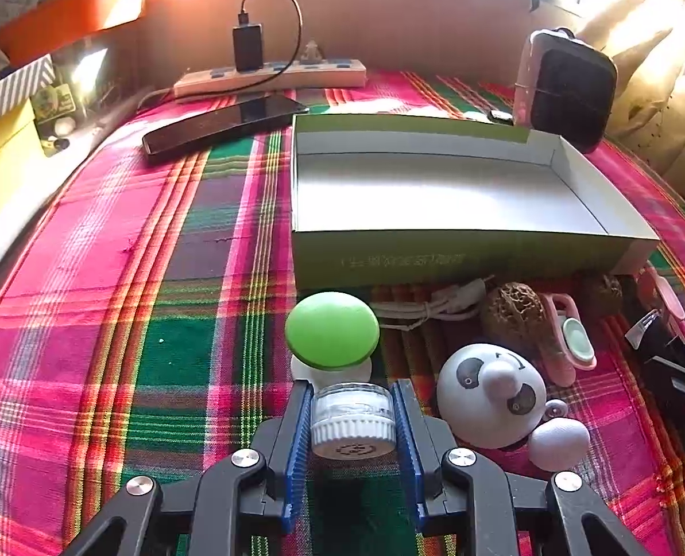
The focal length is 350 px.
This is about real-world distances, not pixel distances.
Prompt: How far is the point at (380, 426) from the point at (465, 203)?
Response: ~7.2 inches

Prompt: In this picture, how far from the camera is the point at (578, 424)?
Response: ~4.0 inches

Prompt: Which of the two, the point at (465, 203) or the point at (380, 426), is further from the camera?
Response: the point at (465, 203)

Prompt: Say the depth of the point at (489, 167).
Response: ~10.7 inches

